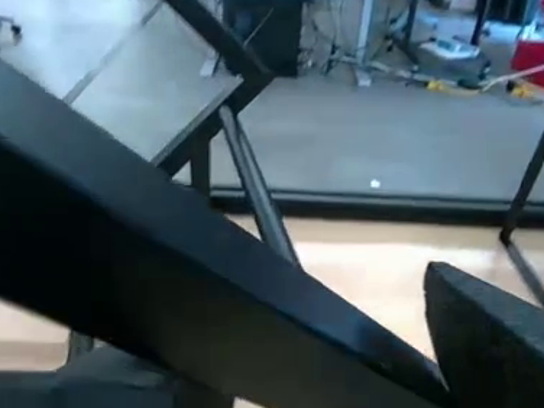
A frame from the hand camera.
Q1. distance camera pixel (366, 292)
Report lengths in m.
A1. 0.35 meters

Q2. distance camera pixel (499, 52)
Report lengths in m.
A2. 3.20 meters

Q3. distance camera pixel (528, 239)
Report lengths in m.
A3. 0.41 meters

